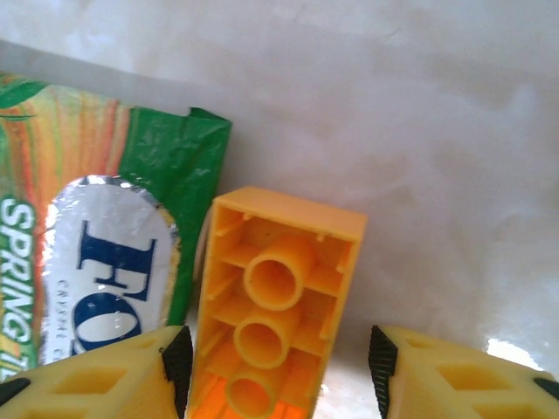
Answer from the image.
**Question:** After a 180-degree roll of the camera about its lens axis, is the snack packet at (87,253) pictured to the right or left of the yellow brick at (279,279)?
[A] right
[B] left
**Answer:** [A]

**Question:** In which direction, rightward or leftward from the camera, would a sideways sweep of the yellow brick at (279,279) bring it into contact with the snack packet at (87,253)?
[A] rightward
[B] leftward
**Answer:** [B]

